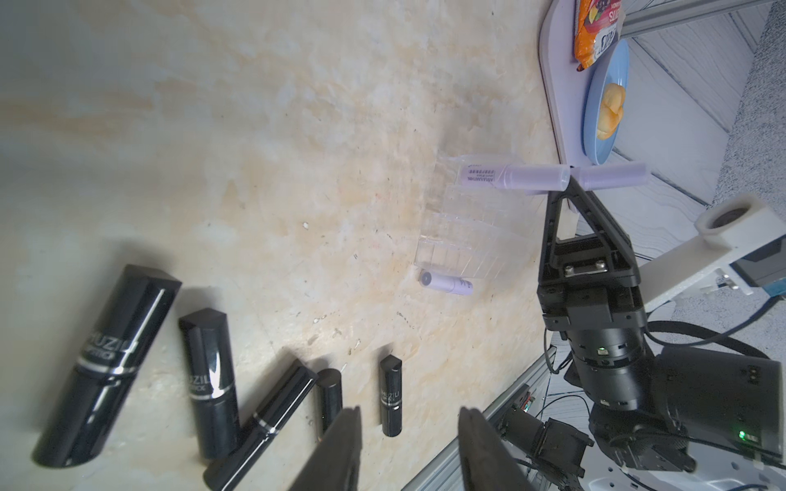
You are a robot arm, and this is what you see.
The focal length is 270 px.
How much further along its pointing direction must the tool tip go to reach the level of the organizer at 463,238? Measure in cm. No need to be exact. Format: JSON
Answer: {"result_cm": 22}
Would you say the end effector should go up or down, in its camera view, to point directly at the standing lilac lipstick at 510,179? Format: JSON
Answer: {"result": "up"}
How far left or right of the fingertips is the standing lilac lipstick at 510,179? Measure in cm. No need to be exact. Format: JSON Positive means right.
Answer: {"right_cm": 8}
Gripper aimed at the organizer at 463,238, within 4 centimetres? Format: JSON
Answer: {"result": false}
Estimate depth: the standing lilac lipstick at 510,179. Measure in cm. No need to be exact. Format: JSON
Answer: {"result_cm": 20}
